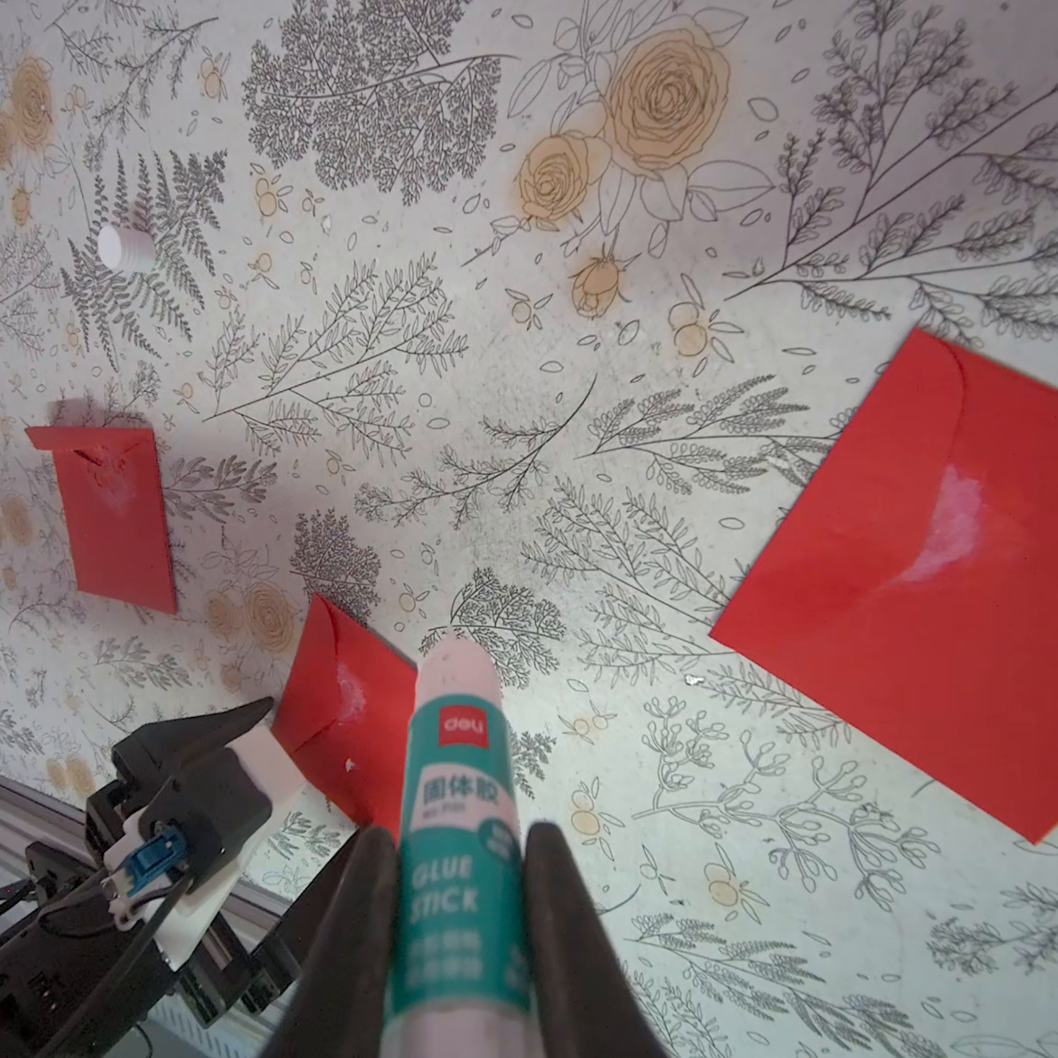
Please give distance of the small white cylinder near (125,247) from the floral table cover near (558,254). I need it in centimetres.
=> about 23.8 centimetres
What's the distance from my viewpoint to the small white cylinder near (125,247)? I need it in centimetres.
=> about 31.9 centimetres
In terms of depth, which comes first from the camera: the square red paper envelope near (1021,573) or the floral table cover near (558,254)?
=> the square red paper envelope
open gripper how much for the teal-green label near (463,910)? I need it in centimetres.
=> about 1.7 centimetres
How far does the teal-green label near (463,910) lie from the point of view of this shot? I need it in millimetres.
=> about 75 millimetres
